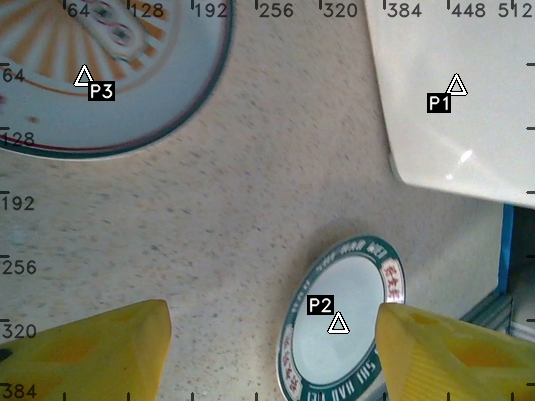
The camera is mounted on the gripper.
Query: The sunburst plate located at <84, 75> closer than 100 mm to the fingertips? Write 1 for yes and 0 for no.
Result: 0
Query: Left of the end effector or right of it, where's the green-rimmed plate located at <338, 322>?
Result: Right.
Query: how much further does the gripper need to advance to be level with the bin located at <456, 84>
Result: 195 mm.
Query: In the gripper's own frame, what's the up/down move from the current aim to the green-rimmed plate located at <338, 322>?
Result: Down by 188 mm.
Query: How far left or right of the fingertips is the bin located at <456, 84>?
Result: Right by 139 mm.
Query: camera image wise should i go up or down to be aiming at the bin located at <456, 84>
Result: Up.
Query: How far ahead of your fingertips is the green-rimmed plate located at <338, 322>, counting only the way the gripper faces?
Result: 171 mm.
